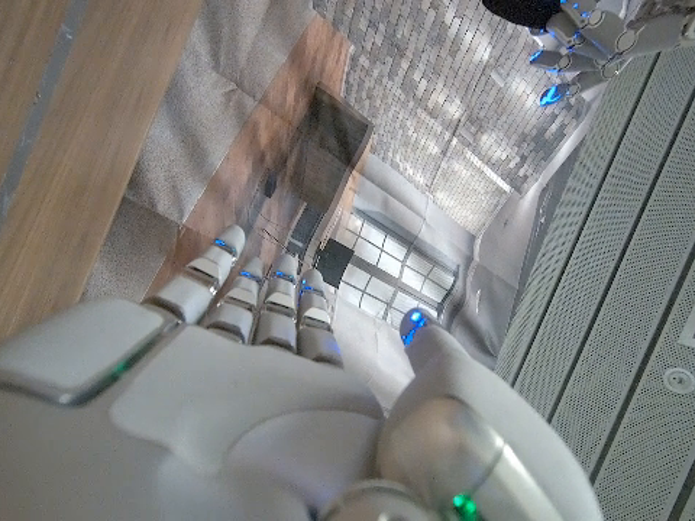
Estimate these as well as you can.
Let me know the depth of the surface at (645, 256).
I'd say 122.2 centimeters.
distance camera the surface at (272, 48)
Estimated at 51.8 centimeters.
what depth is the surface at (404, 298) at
About 67.1 centimeters.
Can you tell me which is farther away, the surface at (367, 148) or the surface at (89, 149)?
The surface at (367, 148) is further.
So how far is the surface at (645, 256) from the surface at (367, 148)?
Best guess: 124.7 centimeters.
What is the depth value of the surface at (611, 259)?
Close to 130.8 centimeters.
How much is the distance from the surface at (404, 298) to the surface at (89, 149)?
The distance is about 54.8 centimeters.
